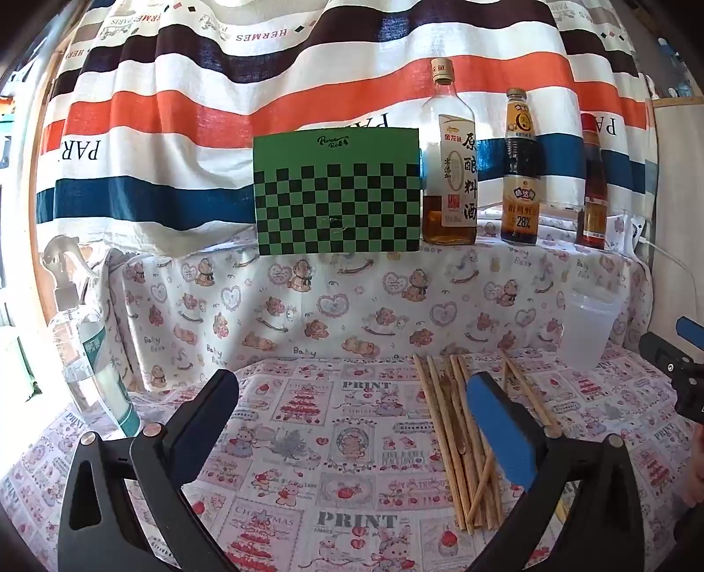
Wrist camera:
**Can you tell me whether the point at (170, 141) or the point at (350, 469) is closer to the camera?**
The point at (350, 469)

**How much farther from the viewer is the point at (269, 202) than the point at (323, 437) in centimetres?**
4.6 cm

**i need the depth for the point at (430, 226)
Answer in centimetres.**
31.1 cm

